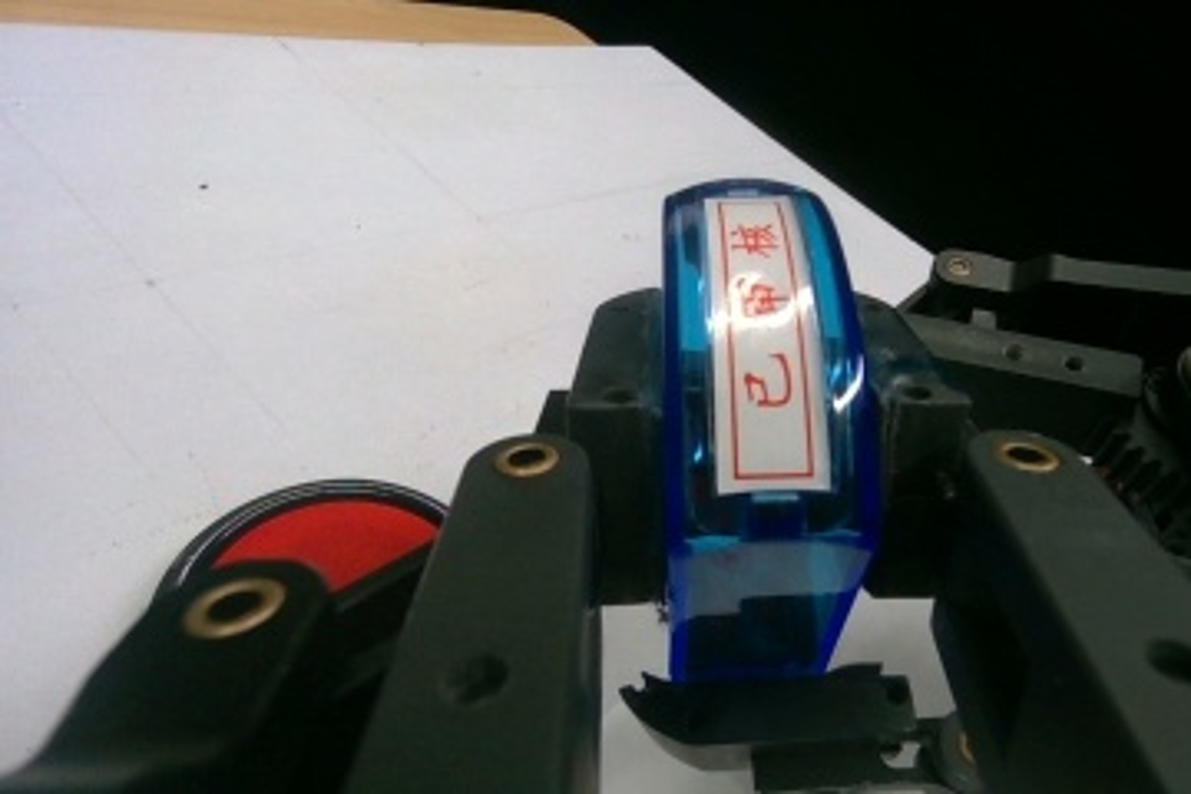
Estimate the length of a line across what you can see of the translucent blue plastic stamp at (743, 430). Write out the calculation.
True size ≈ 2.5 cm
Edges: (666, 430), (875, 430)
Apparent size = 875 − 666 = 209 px
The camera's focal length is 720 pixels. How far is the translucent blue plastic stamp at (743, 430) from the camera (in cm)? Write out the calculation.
Distance = focal length × true size ÷ apparent size = 720 × 2.5 ÷ 209 = 8.6 cm
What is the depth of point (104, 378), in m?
0.181
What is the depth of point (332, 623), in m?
0.062
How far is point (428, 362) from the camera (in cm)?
23.0
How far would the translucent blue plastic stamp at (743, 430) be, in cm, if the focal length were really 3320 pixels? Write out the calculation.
Distance = focal length × true size ÷ apparent size = 3320 × 2.5 ÷ 209 = 39.7 cm
